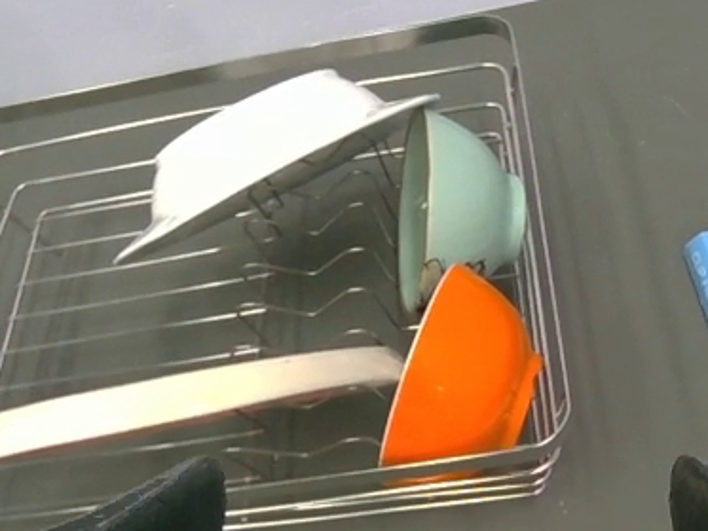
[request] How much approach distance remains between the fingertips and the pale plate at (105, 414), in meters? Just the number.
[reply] 0.118
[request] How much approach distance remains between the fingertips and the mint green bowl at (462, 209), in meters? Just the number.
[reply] 0.230
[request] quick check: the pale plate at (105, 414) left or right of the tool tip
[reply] left
